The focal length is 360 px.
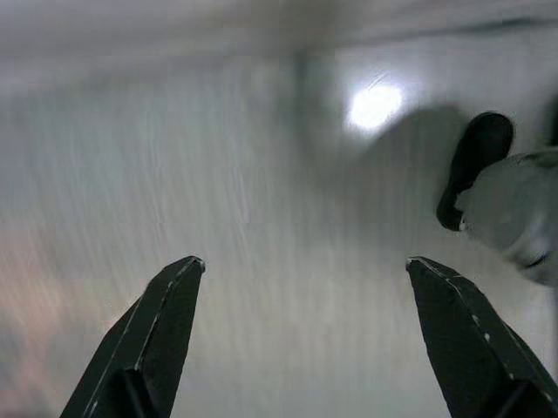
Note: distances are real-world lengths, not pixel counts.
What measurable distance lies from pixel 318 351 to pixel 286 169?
0.401 m

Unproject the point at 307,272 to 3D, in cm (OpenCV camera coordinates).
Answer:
(4.8, 12.6, 68.0)

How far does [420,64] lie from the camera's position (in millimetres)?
534

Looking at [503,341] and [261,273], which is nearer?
[503,341]

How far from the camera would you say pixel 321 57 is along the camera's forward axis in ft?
1.796

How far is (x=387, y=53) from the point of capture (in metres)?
0.537

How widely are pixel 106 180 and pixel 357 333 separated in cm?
57.0

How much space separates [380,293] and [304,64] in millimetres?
435

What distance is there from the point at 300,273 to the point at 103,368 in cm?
62.9

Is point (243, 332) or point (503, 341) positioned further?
point (243, 332)

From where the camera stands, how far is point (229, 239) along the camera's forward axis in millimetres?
670

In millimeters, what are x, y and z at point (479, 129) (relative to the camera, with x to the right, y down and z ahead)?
(298, -117, 530)

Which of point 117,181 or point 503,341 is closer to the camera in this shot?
point 503,341

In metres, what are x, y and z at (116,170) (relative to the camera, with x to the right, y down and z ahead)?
(-0.306, -0.067, 0.650)

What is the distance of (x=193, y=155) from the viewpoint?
0.621 metres

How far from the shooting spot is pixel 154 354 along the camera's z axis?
0.073 metres

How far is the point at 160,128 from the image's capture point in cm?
61.2

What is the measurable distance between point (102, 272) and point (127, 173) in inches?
9.30

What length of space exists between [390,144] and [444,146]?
0.280 feet

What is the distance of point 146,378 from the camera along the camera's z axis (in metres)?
0.068

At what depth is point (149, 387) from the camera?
0.069 m
